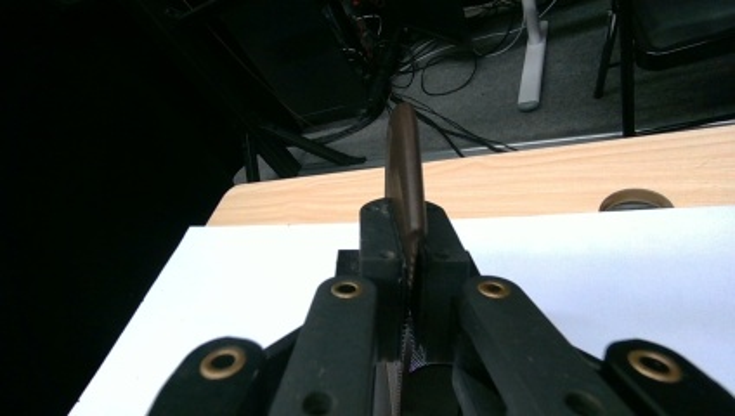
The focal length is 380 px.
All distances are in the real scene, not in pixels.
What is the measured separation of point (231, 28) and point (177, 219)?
2.280ft

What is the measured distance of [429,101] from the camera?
1596 mm

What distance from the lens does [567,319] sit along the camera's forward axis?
0.252 m

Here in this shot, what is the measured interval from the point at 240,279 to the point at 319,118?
1.352m

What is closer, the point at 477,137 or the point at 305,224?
the point at 305,224

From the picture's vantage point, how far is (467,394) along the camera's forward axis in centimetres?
7.3

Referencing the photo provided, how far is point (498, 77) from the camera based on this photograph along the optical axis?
1.483 meters

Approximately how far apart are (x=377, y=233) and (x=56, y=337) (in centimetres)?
126.6

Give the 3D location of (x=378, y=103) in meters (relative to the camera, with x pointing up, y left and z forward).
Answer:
(0.462, -0.053, 1.676)

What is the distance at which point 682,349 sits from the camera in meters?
0.216

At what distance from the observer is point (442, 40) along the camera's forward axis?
1.734 metres

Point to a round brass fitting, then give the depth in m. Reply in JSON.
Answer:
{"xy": [635, 198], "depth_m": 0.309}

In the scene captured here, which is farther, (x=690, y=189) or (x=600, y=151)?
(x=600, y=151)

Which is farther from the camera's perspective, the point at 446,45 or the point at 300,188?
the point at 446,45

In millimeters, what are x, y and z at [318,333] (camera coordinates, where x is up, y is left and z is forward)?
(-21, 8, 61)

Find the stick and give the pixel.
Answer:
(403, 169)

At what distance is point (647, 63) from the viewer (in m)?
0.703

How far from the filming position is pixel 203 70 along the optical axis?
4.159 feet

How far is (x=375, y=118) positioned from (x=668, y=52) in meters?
1.148
